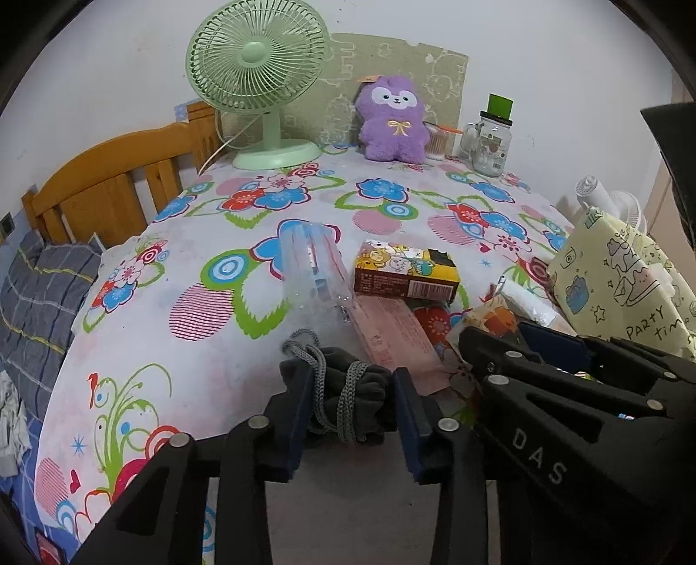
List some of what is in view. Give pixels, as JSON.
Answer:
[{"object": "wooden headboard", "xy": [113, 186]}]

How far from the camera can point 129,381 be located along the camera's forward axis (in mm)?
134

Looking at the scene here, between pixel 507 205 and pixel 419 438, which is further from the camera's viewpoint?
pixel 507 205

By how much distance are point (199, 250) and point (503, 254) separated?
32.4cm

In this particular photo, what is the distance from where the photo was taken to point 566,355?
107 mm

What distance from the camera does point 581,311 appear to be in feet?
0.56

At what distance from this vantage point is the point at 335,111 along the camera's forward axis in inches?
19.23

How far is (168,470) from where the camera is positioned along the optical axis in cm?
4.8

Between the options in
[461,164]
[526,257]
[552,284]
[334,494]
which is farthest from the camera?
[461,164]

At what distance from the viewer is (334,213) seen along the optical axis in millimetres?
291

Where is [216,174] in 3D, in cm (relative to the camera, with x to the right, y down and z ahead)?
(-24.5, -23.6, 40.2)

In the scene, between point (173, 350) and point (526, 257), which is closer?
point (173, 350)

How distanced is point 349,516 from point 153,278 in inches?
9.88

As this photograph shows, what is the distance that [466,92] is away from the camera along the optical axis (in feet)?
1.47

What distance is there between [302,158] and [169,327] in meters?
0.38

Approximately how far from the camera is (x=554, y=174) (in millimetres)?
584

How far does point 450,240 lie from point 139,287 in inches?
12.56

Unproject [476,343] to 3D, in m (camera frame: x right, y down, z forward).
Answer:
(0.064, 0.020, 0.125)
